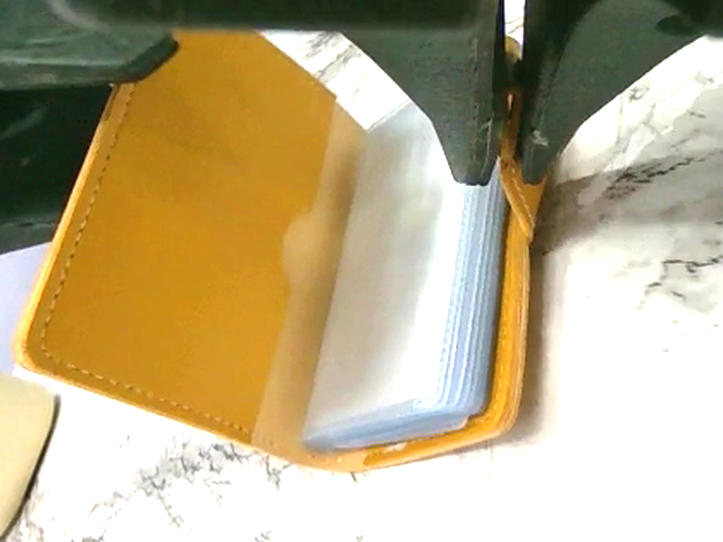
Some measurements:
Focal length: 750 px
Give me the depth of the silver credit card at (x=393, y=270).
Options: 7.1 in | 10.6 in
7.1 in
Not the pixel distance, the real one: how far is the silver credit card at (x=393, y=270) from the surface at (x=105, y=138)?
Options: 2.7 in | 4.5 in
2.7 in
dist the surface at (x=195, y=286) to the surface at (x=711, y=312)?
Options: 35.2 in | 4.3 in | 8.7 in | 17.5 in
4.3 in
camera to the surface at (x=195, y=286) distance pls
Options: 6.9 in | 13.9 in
6.9 in
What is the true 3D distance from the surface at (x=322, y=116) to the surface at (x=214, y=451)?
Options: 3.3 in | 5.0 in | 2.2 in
5.0 in
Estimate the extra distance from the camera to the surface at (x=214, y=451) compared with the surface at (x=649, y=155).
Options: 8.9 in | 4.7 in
4.7 in
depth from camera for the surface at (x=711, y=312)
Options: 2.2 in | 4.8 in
4.8 in
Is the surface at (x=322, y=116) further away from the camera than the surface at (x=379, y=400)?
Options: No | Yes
Yes
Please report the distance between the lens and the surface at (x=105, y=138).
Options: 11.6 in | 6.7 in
6.7 in
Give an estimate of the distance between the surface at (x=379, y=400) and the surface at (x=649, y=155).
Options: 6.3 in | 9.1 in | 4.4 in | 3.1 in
3.1 in
